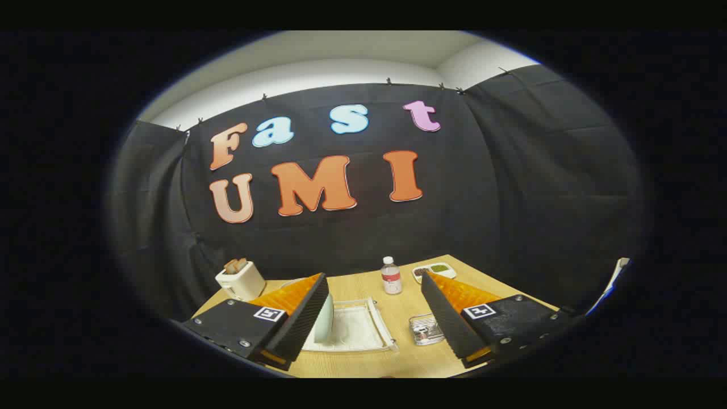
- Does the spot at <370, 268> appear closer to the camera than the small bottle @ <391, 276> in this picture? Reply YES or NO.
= NO.
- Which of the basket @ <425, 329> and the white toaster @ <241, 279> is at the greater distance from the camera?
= white toaster
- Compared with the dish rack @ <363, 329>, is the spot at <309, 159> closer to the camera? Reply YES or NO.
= NO.
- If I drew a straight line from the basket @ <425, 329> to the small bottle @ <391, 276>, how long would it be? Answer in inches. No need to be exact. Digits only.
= 9
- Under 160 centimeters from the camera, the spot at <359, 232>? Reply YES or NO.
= YES.
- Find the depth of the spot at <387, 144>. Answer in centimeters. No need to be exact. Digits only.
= 77
